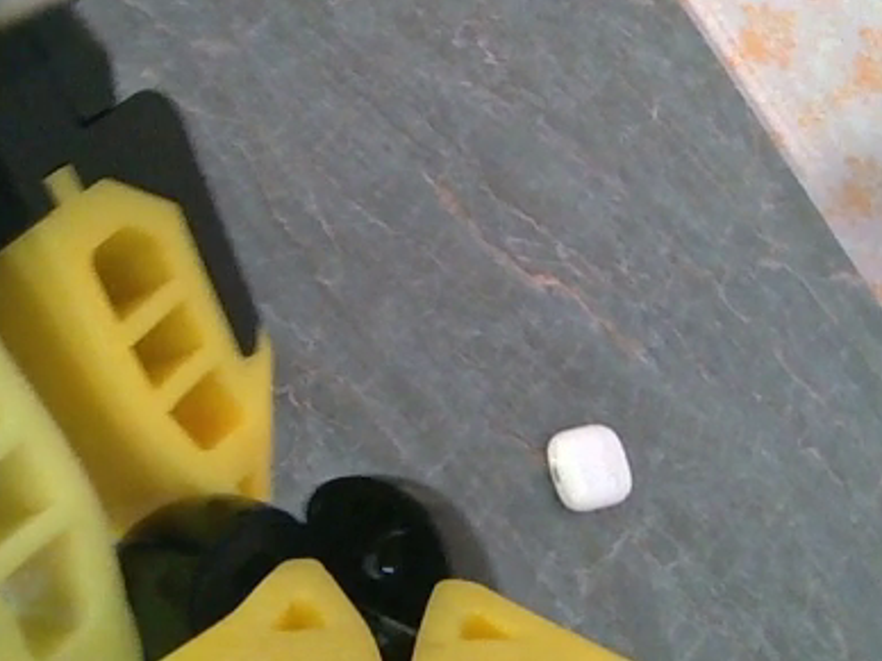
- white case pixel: (589,469)
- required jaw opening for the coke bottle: no coke bottle in this image
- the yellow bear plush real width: not in frame
